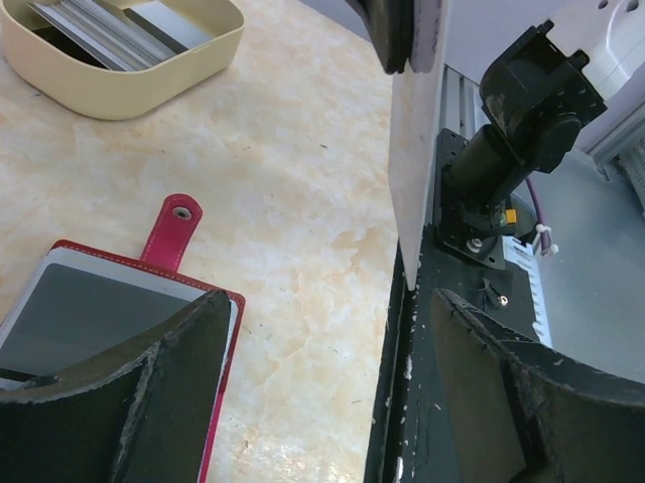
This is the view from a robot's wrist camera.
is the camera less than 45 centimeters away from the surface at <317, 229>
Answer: Yep
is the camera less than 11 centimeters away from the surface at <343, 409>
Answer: Nope
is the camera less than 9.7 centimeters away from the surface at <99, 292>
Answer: Nope
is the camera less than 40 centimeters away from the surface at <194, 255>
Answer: Yep
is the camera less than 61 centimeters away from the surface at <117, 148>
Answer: Yep
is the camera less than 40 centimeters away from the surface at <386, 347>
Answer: Yep
